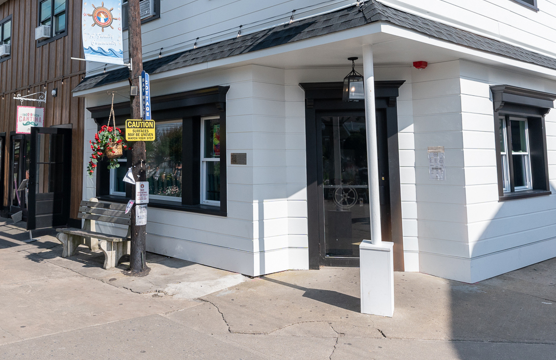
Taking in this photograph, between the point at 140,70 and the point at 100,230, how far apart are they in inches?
127

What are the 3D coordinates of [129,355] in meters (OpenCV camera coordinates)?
(-1.36, 1.60, 4.57)

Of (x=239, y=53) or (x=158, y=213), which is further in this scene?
(x=158, y=213)

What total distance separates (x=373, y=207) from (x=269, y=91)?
260 cm

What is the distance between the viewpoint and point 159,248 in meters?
9.10

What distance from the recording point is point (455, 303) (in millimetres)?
6197

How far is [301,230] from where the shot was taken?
7.74 metres

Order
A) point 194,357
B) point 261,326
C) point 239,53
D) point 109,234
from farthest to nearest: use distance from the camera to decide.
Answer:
1. point 109,234
2. point 239,53
3. point 261,326
4. point 194,357

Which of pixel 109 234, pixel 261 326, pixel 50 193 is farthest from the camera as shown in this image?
pixel 50 193

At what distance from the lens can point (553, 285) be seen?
714cm

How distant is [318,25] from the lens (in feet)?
20.1

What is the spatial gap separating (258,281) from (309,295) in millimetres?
983

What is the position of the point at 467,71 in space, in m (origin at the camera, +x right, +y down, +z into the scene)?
(2.80, -1.62, 7.24)

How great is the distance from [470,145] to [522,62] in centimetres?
176

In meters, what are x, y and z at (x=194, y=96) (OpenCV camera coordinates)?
(-1.45, -1.45, 8.23)

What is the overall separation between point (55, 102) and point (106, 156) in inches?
179

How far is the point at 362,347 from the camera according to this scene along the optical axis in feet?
16.1

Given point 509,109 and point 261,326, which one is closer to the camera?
point 261,326

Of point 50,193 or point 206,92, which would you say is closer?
point 206,92

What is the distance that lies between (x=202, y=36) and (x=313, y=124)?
2.56 m

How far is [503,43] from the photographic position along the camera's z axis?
8.03m

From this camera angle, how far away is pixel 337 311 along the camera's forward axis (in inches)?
233

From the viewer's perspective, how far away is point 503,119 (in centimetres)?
846
